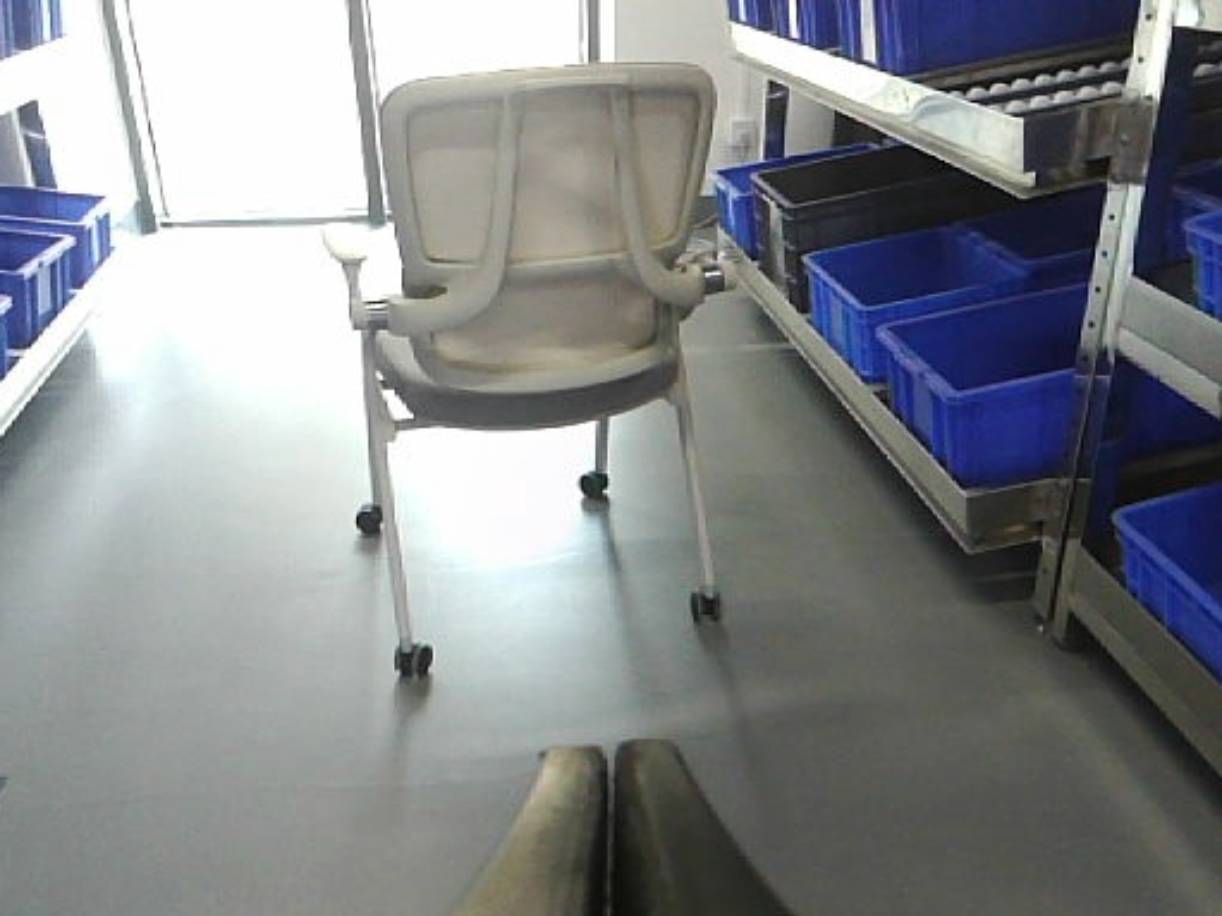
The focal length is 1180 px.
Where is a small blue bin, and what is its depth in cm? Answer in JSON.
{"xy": [850, 276], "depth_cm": 252.7}
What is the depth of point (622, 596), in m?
2.014
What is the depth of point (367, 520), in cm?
226.2
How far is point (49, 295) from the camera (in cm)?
272.0
